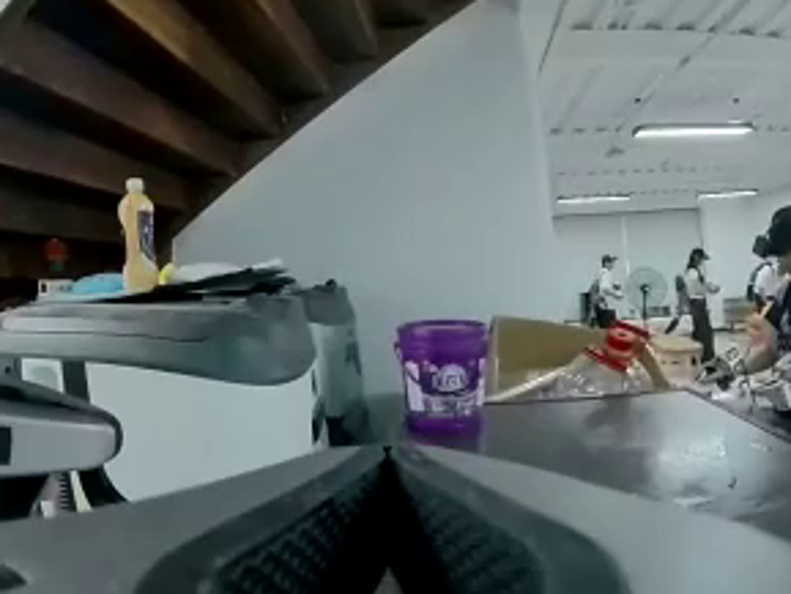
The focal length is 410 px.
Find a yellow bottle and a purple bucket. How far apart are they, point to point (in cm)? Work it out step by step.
Yellow bottle: at (138, 212), depth ≈ 70.3 cm
Purple bucket: at (442, 359), depth ≈ 66.2 cm
Difference in the image plane ≈ 60.6 cm
Depth difference = 70.3 - 66.2 = 4.1 cm
Straight-line distance = √(difference in the image plane² + depth difference²) = √(60.6² + 4.1²) = 60.7 cm
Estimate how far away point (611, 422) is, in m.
0.61
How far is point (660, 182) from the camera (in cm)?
475.2
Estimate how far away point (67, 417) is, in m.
0.17
